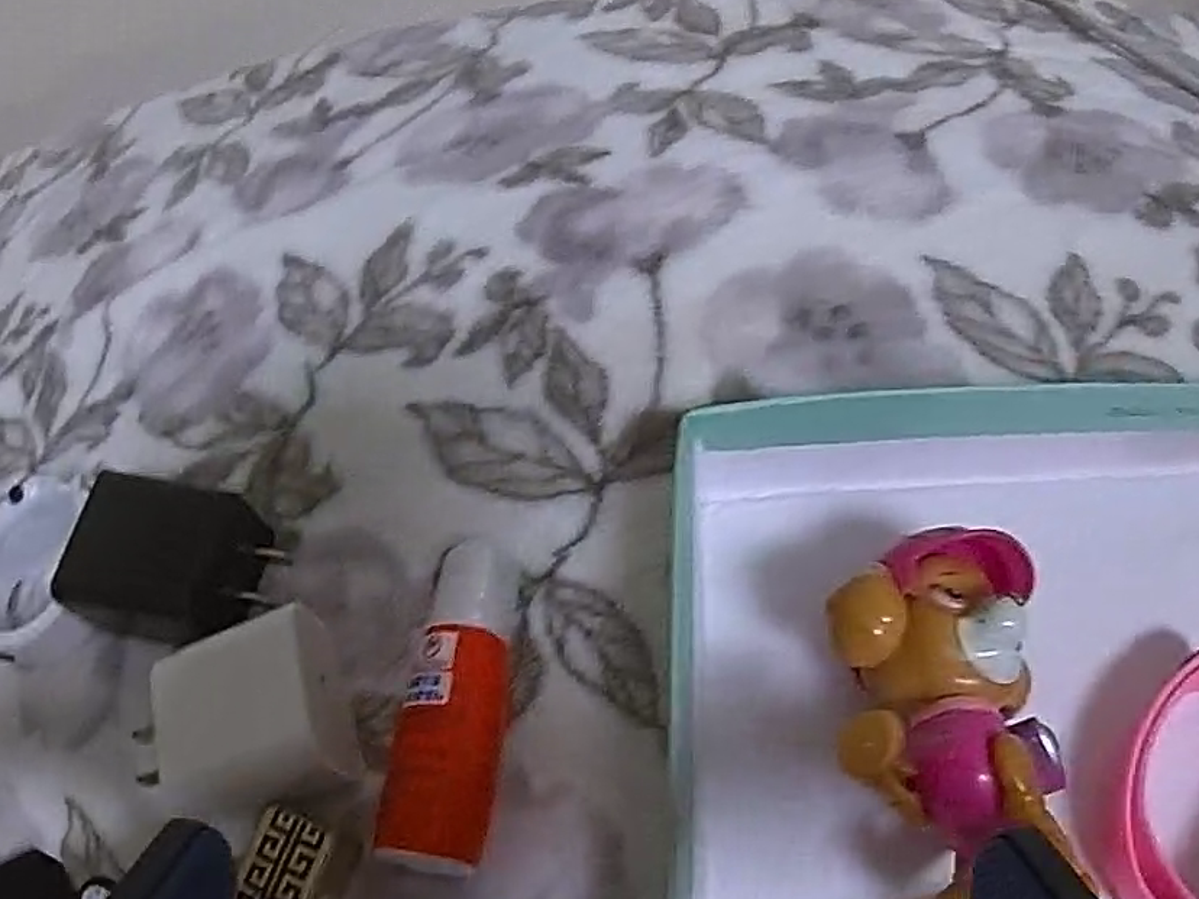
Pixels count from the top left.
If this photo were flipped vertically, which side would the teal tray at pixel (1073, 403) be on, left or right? Right
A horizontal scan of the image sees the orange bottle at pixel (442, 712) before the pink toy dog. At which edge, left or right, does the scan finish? Right
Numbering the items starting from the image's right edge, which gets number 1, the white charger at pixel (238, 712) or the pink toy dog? The pink toy dog
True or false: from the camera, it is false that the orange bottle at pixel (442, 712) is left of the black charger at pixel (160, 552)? True
